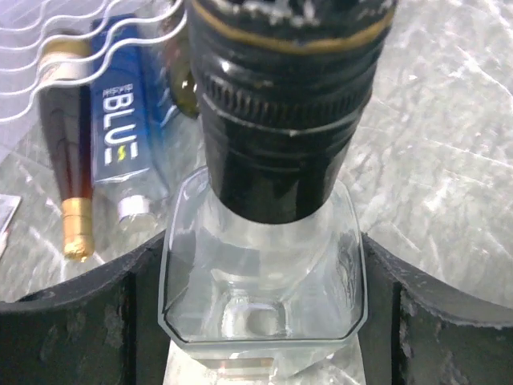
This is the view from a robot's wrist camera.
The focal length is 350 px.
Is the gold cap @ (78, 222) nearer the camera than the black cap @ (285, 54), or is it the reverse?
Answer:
That's the black cap.
